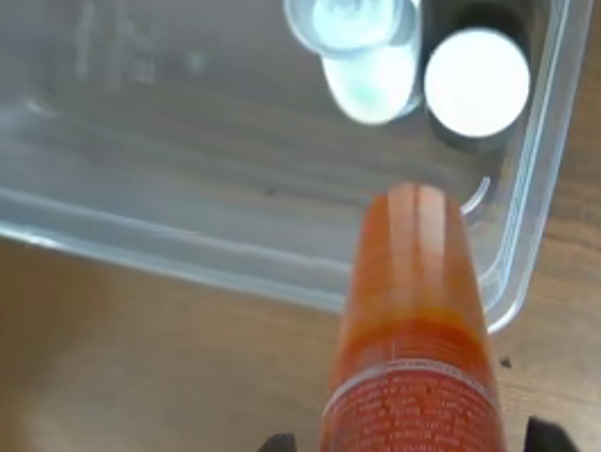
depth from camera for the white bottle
~18.4cm

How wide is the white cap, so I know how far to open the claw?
~3.1cm

